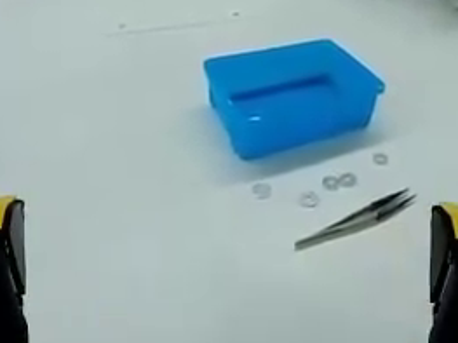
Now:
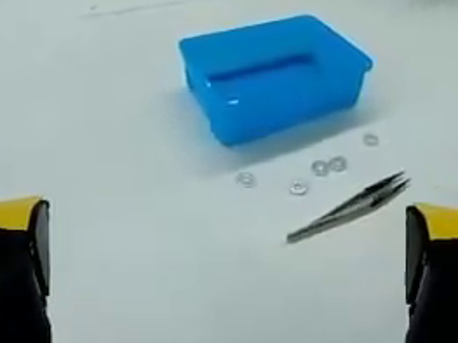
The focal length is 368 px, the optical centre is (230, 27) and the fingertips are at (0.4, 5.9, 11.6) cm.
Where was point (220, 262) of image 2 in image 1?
[232, 267]
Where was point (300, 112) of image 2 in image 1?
[316, 130]
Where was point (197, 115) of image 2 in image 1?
[218, 131]
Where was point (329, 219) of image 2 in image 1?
[334, 230]
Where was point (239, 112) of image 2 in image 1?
[259, 128]
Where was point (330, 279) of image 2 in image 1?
[334, 286]
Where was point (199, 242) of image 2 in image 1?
[213, 248]
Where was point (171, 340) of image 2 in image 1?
[180, 338]
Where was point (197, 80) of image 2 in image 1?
[220, 99]
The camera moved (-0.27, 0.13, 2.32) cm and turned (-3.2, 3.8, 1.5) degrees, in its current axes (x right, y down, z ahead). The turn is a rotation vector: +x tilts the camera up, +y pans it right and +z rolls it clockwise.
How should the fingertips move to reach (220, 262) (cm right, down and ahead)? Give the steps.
In image 1: (232, 267)
Lens distortion: too large to triangulate
Estimated depth ≈ 22.1 cm
Right of the camera ≈ -0.7 cm
Down from the camera ≈ 16.5 cm
Offset = (right, down, depth) − fingertips = (-0.7, 16.5, 22.1) − (0.4, 5.9, 11.6) = (-1.1, 10.6, 10.5) cm
If I closed now, would that point be between the fingertips? no
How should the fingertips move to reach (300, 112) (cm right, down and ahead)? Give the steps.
In image 1: (316, 130)
Lens distortion: small
Corrected for the turn = (316, 130) rotated by (3.2, -3.8, -1.5) degrees = (292, 105)
Parallax in x = 292 − 300 = -8 px, too small to triangulate
Estimated depth ≈ 33.8 cm
Right of the camera ≈ 6.6 cm
Down from the camera ≈ 8.0 cm
Offset = (right, down, depth) − fingertips = (6.6, 8.0, 33.8) − (0.4, 5.9, 11.6) = (6.2, 2.1, 22.2) cm
If I closed now, would that point be between the fingertips? no
